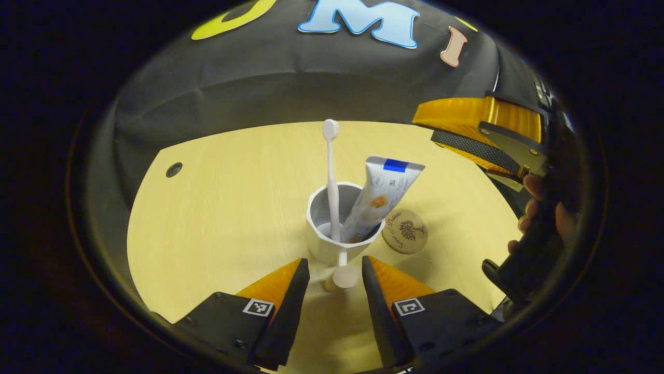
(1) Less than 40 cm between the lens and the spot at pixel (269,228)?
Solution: Yes
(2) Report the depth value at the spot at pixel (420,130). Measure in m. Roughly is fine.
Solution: It's 0.59 m away.
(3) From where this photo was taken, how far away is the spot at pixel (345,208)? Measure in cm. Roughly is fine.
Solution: Approximately 22 cm.
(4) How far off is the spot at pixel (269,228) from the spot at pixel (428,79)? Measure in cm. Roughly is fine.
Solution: 77 cm or so.
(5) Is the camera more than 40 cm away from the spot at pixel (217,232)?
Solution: No
